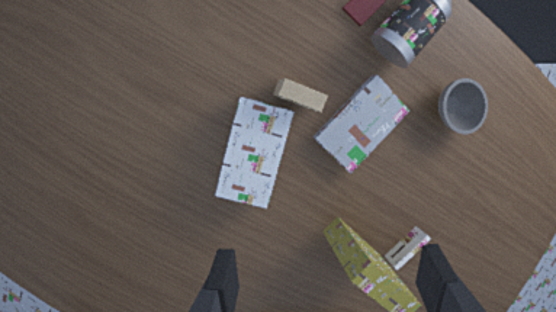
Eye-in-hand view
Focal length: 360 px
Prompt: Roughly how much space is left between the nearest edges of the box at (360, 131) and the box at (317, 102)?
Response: 3.0 cm

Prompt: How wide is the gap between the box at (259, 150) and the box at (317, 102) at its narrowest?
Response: 1.1 cm

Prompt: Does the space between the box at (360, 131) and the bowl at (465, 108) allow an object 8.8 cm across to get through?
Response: no

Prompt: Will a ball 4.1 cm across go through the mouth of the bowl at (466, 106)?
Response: yes

